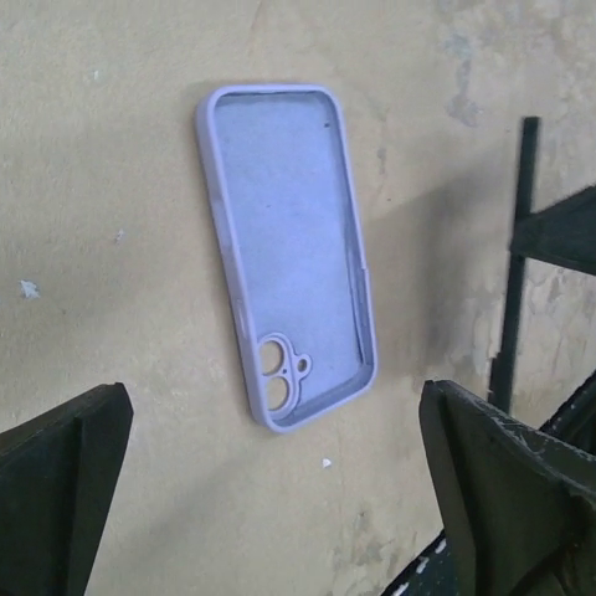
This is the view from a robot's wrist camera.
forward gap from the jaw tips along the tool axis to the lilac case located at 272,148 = 132 millimeters
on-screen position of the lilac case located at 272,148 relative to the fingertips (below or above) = above
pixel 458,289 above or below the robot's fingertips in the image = above
